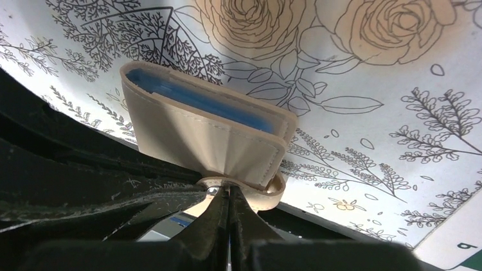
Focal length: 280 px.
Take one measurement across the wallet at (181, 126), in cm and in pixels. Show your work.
Physical span ≈ 7.4 cm
Edge pixels: (128, 107), (280, 163)
Apparent span = sqrt((280 - 128)^2 + (163 - 107)^2) = 162 px
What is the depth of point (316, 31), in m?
0.09
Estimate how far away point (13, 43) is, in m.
0.15
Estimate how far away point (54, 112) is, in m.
0.09
